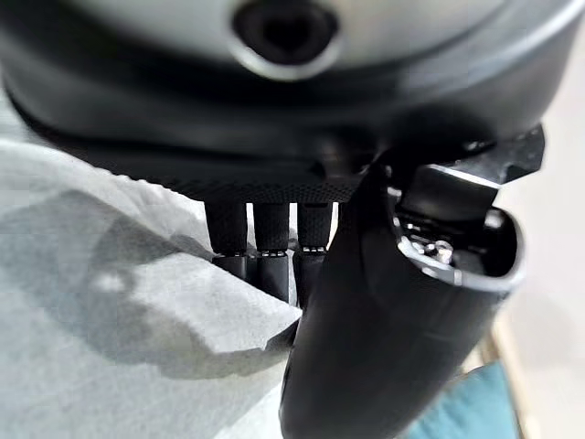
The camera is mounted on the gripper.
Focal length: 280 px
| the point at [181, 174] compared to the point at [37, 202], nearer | the point at [181, 174] |
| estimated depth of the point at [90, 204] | 10.7 cm |
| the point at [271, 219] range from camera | 12.1 cm |
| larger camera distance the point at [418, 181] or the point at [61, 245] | the point at [61, 245] |
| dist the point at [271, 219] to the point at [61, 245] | 7.5 cm |
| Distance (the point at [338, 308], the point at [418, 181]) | 3.6 cm |
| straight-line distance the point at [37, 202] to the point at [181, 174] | 7.0 cm |
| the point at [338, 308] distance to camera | 7.0 cm |
